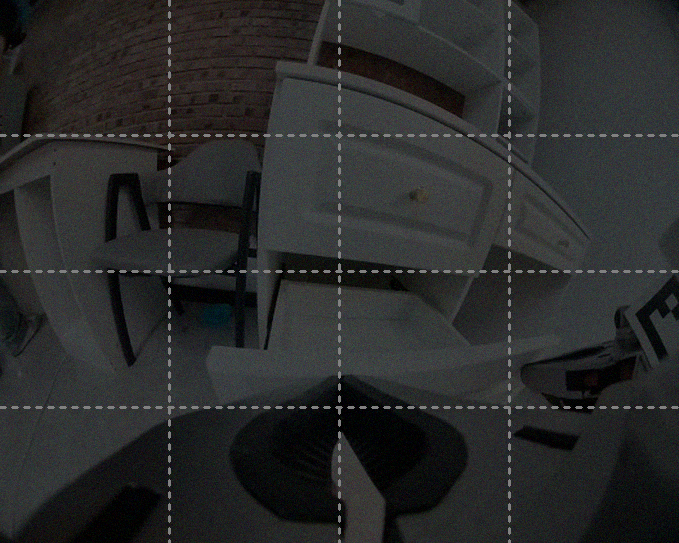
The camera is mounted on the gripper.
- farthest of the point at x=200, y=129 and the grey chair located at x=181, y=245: The point at x=200, y=129
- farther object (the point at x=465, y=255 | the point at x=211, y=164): The point at x=211, y=164
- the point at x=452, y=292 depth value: 383 millimetres
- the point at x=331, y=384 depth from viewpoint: 98 millimetres
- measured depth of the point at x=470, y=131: 218 millimetres
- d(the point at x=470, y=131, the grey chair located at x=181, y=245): 651 millimetres
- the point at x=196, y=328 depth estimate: 715 millimetres
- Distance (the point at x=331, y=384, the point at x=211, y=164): 836 millimetres
